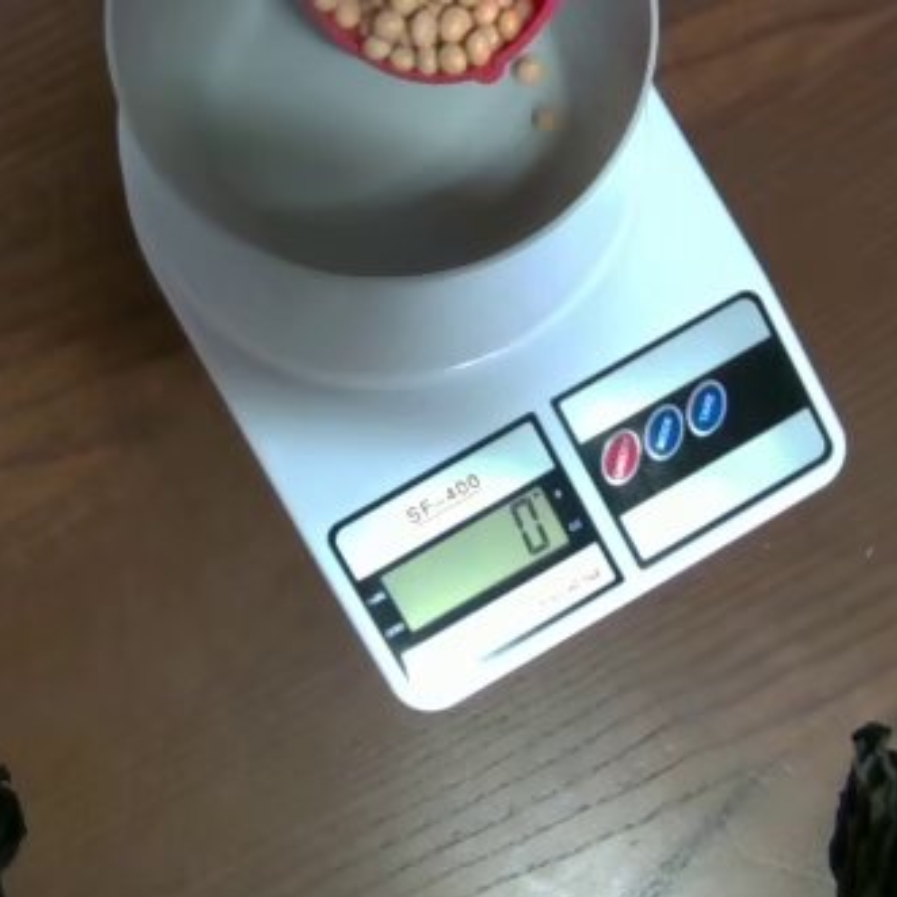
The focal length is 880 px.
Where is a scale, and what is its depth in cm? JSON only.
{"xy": [624, 516], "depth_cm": 25.4}
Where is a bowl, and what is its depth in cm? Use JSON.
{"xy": [367, 220], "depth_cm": 22.8}
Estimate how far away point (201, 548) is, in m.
0.266
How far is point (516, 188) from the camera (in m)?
0.221
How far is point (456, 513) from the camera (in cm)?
24.9
